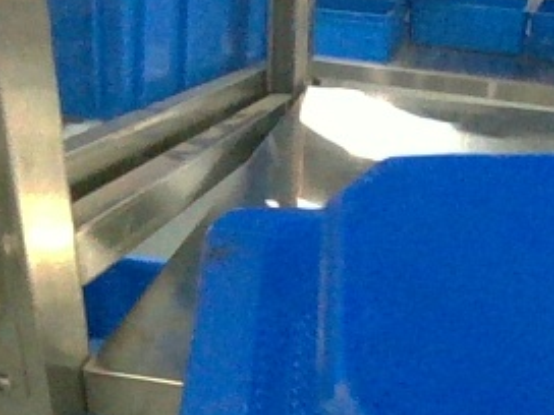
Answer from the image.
Estimate how far from the lens the spot at pixel (168, 7) is. I need it in inches. Just the number. 33.2
Estimate how far from the lens the spot at pixel (273, 102) is. I need it in inches. Just the number. 39.6
Estimate how far from the lens the spot at pixel (288, 84) is. I need it in inches. Just the number. 40.8
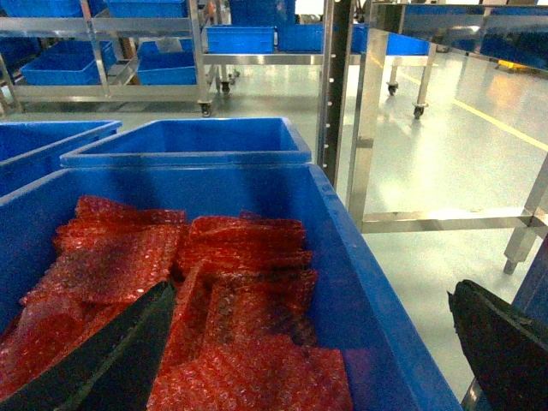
Estimate how far from the lens the bin wall at (360, 292) is. I need it in inches. Just the number. 8.3
Estimate how far from the lens the spot at pixel (38, 214) is. I need it in inches. Just the number. 15.2
Estimate how far from the lens the spot at pixel (37, 224) is. I need it in inches. Just the number. 15.0
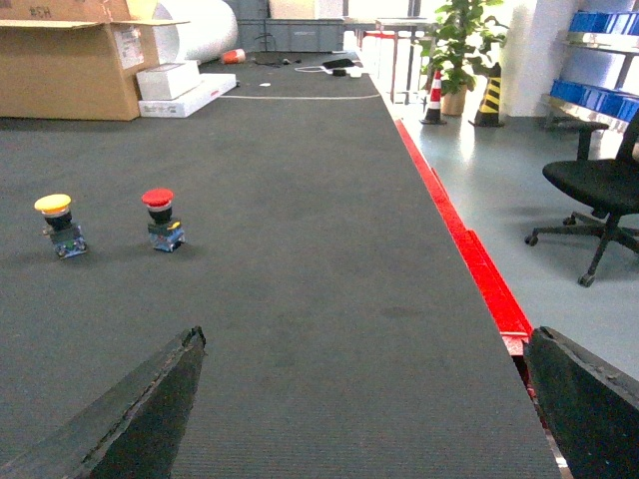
Estimate how far from the lens the red edge strip at (469, 250) is. I need it in inches. Just the number. 22.1
Estimate how far from the lens the spot at pixel (168, 144) is. I need it in inches. Just the number. 37.9
Estimate how far from the lens the spot at pixel (137, 73) is. I need it in inches. Just the number. 44.3
